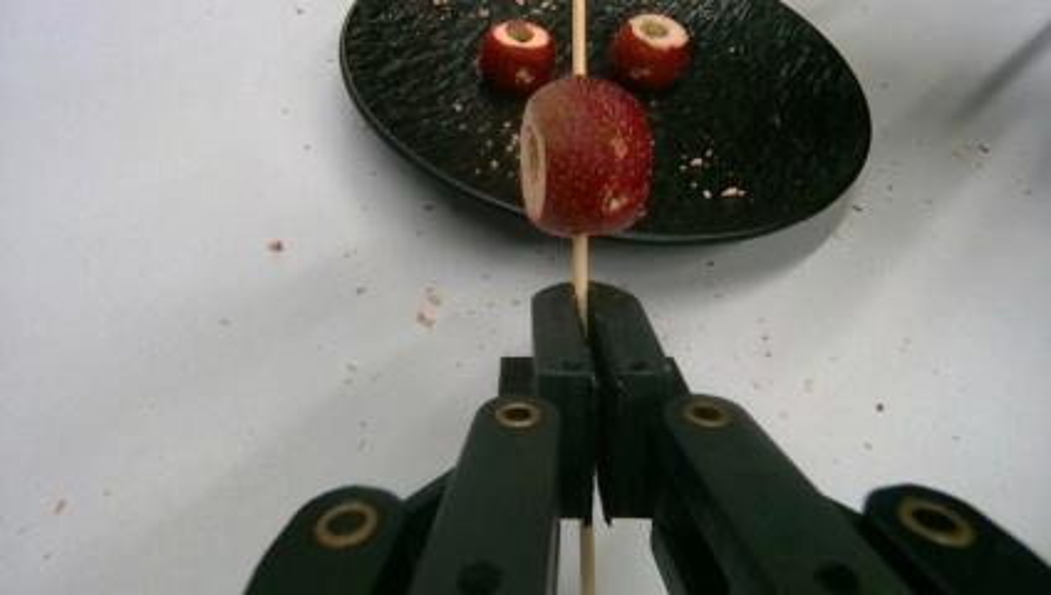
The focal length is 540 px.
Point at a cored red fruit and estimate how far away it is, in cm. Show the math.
Location: (586, 154)
Edge pixels: (586, 78), (586, 234)
Span in the image = 234 - 78 = 156 px
Real span ≈ 2.4 cm
Depth = focal length · real span / span in the image = 540 · 2.4 / 156 = 8.3 cm
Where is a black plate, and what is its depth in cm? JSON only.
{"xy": [759, 125], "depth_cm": 21.5}
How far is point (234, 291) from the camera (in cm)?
15.8
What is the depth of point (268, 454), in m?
0.13
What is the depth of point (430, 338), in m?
0.16
